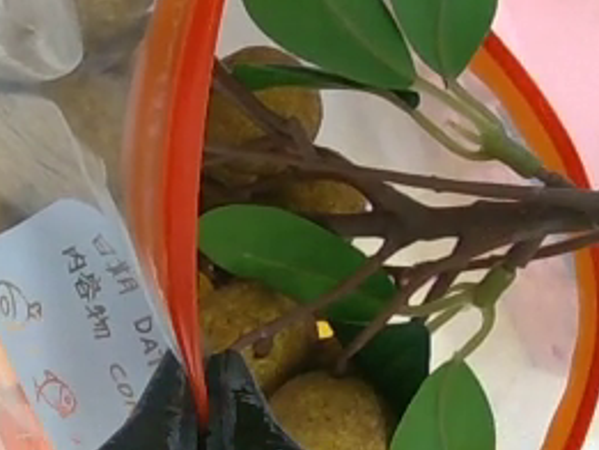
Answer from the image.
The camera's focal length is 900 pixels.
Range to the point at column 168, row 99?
11.8 cm

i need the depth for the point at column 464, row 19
16.3 cm

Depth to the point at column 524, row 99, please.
17.2 cm

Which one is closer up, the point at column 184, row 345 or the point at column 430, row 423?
the point at column 184, row 345

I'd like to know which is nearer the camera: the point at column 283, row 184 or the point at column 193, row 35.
the point at column 193, row 35

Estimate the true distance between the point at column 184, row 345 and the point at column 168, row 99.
3.2 cm

